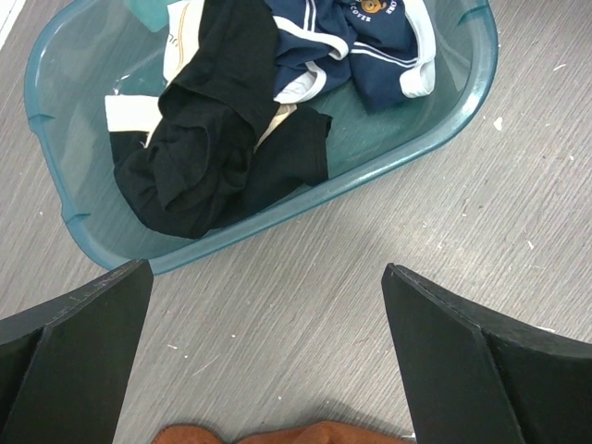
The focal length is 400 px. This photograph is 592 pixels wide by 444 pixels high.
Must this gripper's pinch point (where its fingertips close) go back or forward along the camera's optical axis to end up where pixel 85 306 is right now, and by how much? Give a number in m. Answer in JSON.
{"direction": "back", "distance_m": 0.055}

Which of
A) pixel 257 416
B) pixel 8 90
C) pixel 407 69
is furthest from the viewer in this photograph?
pixel 8 90

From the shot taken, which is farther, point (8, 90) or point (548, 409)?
point (8, 90)

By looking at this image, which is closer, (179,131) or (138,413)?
(179,131)

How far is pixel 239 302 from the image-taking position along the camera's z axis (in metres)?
0.389

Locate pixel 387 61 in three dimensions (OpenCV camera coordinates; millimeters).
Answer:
(76, -135, 341)

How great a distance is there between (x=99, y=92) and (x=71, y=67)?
0.038m

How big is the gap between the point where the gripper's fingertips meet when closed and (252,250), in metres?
0.241

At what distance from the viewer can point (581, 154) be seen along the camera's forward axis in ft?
1.122

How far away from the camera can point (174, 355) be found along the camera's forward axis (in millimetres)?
399

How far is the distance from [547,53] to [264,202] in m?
0.270

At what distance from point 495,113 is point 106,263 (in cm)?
35.7

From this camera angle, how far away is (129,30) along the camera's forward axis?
1.215 feet

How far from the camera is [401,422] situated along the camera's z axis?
1.179 ft

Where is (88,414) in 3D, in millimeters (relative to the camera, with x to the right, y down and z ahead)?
(-52, 48, 96)

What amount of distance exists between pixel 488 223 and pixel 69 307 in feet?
1.117

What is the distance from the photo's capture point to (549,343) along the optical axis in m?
0.076

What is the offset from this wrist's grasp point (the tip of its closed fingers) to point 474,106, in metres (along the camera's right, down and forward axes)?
(0.131, -0.096, 0.127)

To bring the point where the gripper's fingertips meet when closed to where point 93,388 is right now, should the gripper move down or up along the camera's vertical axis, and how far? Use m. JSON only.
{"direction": "down", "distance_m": 0.024}

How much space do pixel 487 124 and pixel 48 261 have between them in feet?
1.525

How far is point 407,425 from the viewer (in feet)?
1.178

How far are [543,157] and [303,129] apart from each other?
205 mm

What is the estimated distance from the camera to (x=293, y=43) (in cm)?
32.8

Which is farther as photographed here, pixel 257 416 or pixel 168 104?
pixel 257 416

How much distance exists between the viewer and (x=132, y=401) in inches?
15.95

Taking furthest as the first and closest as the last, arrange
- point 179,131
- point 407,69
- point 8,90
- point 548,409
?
point 8,90 > point 407,69 > point 179,131 > point 548,409

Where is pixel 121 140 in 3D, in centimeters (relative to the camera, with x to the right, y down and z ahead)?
(-17.8, -8.3, 39.6)
